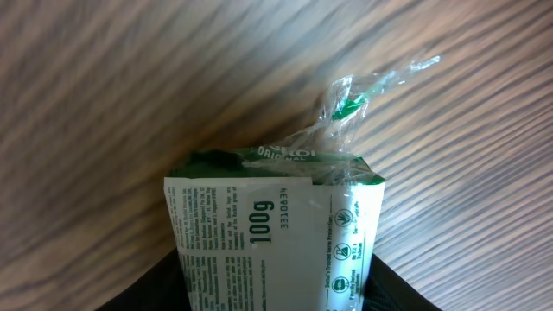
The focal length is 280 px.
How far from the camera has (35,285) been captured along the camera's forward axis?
0.10 metres

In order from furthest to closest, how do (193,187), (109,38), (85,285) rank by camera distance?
(85,285), (109,38), (193,187)

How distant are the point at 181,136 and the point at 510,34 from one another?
0.11m

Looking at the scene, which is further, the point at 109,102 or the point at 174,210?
the point at 109,102

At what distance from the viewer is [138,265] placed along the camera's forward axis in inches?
4.15

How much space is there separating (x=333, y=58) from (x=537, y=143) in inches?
3.22

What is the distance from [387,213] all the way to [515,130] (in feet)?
0.18

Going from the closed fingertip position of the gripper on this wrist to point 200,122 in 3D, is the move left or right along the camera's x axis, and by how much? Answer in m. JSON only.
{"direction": "left", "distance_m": 0.025}

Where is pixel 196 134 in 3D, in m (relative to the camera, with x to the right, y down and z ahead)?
(-0.027, -0.007, 0.094)

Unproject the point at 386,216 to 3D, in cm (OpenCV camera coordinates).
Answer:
(4.1, 2.3, 10.5)

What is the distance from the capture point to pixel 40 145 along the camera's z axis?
0.305ft

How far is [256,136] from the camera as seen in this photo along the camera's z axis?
0.10 m

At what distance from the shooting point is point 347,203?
0.07 m

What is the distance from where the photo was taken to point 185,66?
8.9cm

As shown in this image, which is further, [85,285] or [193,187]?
[85,285]

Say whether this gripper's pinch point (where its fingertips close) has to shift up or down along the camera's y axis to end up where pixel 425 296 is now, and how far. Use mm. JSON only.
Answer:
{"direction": "down", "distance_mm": 25}

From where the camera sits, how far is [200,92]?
91 millimetres

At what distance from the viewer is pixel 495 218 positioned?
0.11 metres

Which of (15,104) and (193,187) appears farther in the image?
(15,104)

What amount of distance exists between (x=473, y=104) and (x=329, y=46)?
0.179 feet

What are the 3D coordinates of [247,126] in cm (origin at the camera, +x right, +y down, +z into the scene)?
(-1.0, -1.0, 9.5)

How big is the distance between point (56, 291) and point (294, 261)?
9.9 cm

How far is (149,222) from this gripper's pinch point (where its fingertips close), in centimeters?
4.7

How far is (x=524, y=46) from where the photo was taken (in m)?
0.09

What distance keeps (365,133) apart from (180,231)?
67 mm

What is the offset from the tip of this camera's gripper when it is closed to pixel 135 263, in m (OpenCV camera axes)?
(-0.053, 0.007, 0.010)

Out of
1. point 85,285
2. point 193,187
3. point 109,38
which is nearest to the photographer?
point 193,187
